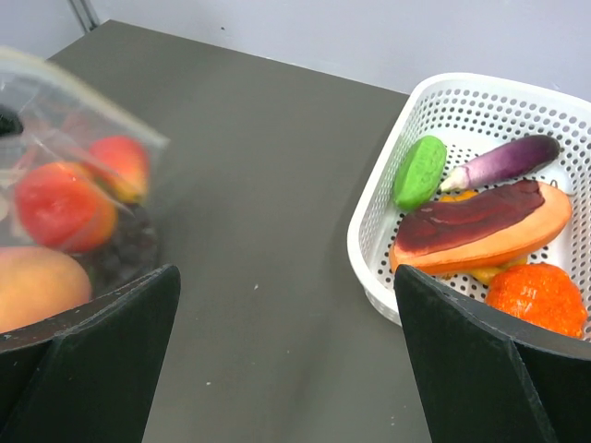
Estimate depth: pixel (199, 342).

It's roughly 0.358 meters from the lens.

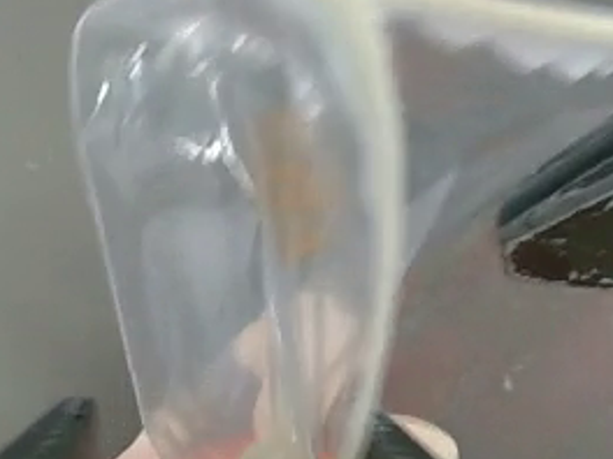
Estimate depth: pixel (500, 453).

It's roughly 0.257 meters from the lens.

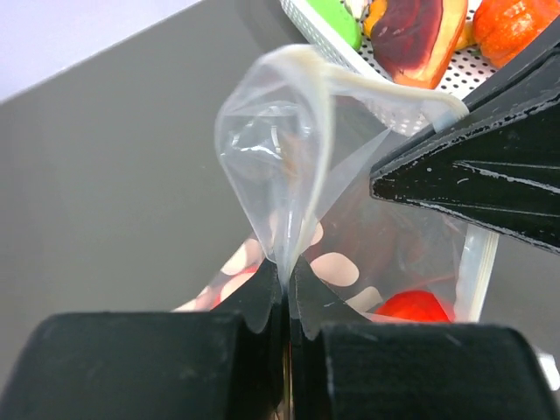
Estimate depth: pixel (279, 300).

It's roughly 0.094 meters from the lens.

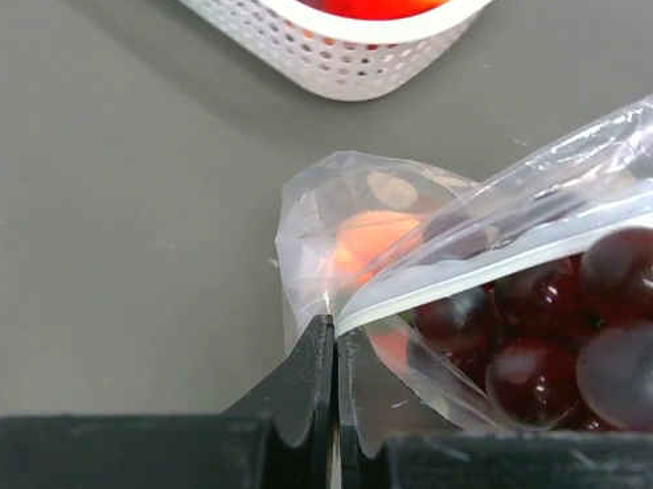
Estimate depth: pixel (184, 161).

It's roughly 0.316 meters from the lens.

